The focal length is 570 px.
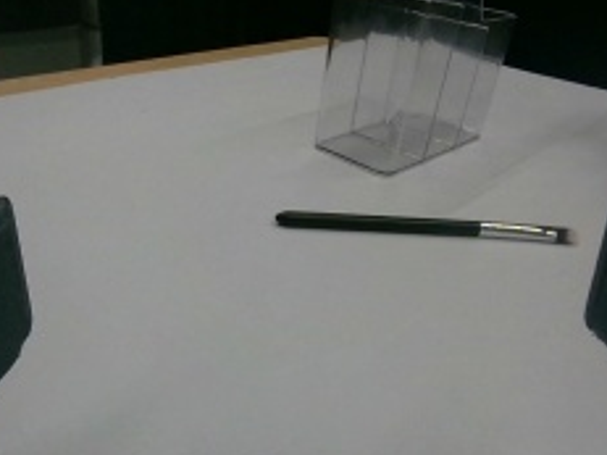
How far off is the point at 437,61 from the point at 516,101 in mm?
241

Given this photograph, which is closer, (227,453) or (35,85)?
(227,453)

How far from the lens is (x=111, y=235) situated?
250mm

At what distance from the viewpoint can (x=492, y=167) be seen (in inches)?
15.09

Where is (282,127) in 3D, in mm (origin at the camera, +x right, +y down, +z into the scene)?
(-16, -70, 404)

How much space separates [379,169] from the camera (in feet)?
1.130

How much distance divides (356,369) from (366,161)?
0.177 meters

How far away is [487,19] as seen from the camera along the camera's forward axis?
1.173 ft

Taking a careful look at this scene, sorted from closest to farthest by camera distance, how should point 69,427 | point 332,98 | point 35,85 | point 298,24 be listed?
point 69,427 < point 332,98 < point 35,85 < point 298,24

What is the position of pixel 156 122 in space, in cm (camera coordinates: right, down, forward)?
(-10.0, -7.1, 38.2)

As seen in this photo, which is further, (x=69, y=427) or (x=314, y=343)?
(x=314, y=343)

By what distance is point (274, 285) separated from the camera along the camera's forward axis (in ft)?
0.766

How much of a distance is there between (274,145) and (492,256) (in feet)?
0.513

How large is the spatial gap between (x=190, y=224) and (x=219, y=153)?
0.296ft

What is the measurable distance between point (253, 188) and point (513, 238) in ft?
0.452

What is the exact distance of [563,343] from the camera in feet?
0.739

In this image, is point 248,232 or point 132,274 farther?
point 248,232

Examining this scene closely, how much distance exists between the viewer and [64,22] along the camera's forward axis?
1.699 meters

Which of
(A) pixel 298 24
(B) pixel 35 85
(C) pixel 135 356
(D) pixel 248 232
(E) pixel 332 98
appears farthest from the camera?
(A) pixel 298 24

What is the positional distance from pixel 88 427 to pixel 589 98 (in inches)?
22.63

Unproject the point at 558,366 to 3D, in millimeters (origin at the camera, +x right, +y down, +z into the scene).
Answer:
(92, 51, 212)

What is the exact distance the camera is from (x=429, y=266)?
0.861ft

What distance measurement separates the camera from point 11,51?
1610 millimetres
